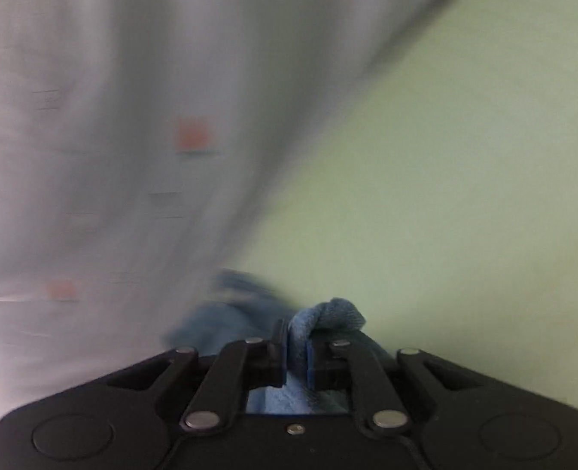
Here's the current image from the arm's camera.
Pixel column 564, row 165 is how far from the camera?
7.1 inches
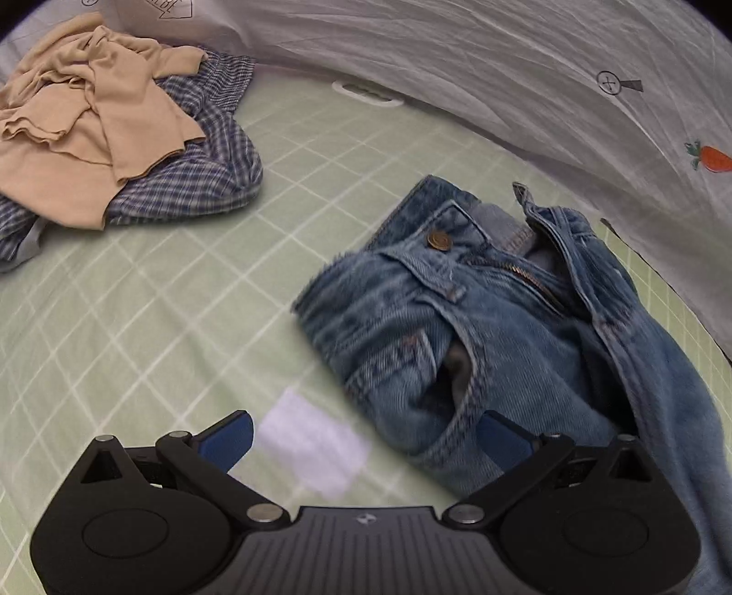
Pixel column 273, row 190 is how far from the camera?
9.8 inches
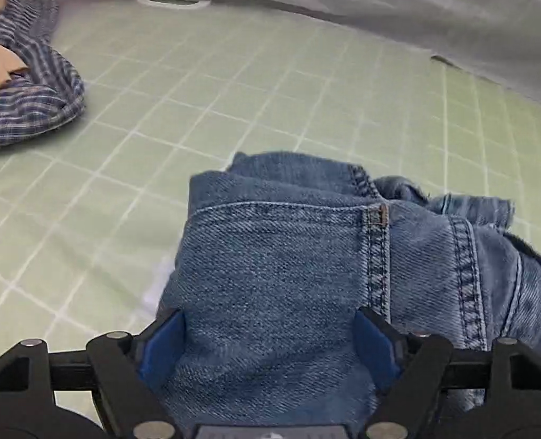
Pixel column 234, row 342 is how far from the camera?
4.8 inches
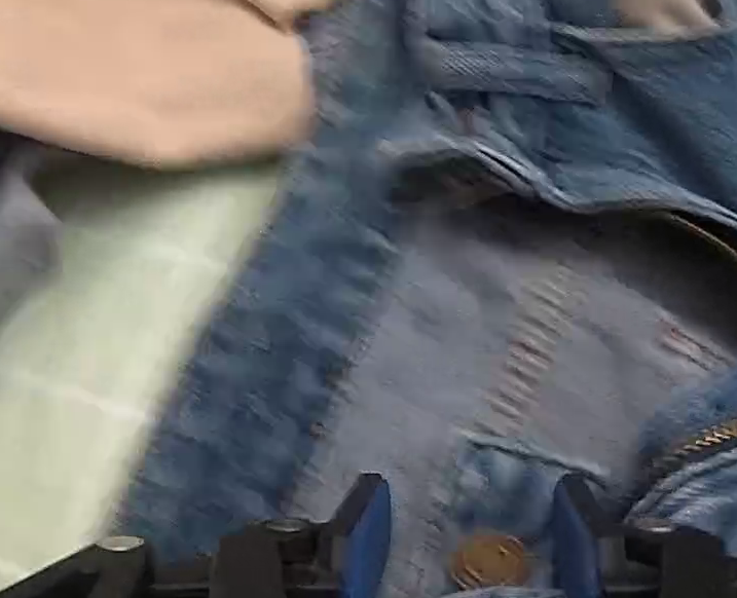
Pixel column 642, row 276 is how far from the camera?
7.1 inches
